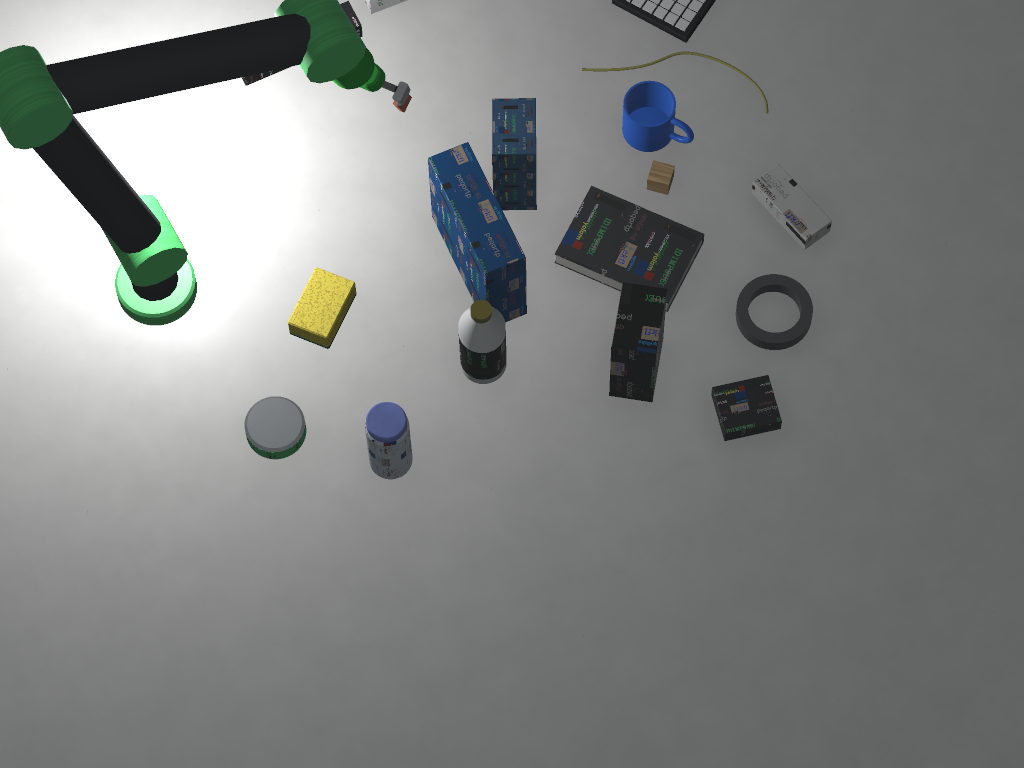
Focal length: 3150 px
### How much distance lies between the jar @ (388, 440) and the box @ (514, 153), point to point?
46 cm

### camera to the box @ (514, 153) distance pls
443 cm

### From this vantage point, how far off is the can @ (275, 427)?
441 cm

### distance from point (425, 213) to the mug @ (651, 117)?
37 cm

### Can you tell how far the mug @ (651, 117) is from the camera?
464 cm

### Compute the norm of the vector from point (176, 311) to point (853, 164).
101 cm

